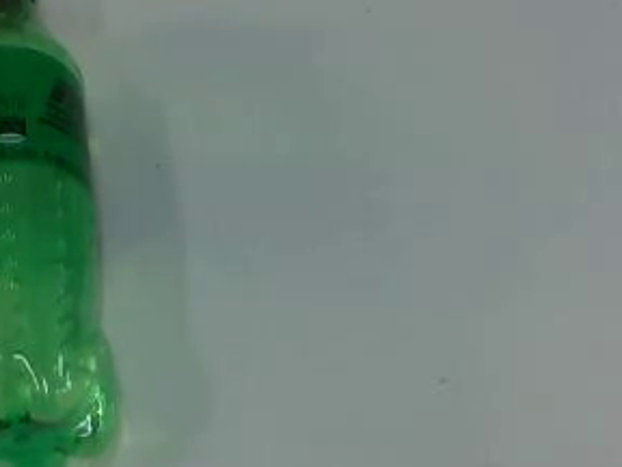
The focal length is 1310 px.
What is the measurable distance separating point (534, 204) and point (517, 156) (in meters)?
0.025

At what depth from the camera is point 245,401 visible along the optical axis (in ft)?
1.494

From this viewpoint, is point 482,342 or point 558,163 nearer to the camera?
point 482,342

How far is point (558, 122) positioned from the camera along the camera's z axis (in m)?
0.546

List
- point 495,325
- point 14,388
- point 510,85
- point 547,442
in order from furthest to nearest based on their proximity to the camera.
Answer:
point 510,85, point 495,325, point 547,442, point 14,388

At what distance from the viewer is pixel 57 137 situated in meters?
0.462

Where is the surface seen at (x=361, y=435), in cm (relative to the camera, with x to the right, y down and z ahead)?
(1.7, 6.9, 44.7)

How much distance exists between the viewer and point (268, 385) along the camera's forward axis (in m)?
0.459

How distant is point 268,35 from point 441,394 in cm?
19.7

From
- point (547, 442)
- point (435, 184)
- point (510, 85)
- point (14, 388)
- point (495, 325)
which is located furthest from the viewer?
point (510, 85)

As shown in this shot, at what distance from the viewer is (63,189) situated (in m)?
0.451

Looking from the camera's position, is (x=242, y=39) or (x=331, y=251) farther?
(x=242, y=39)

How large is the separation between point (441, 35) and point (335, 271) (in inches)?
5.53

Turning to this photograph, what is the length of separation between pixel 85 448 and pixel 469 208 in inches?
7.07

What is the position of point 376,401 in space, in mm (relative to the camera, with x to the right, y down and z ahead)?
(23, 58, 456)

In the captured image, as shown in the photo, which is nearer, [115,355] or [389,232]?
[115,355]

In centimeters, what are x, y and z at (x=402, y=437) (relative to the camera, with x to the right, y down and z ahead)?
(3.1, 6.9, 44.7)

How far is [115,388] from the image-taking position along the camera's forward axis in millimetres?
442

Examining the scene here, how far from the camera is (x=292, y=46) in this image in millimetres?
574

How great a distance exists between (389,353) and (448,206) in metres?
0.075

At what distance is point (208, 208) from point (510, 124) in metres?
0.131

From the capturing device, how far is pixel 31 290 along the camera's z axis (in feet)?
1.403

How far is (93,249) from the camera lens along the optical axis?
460 mm
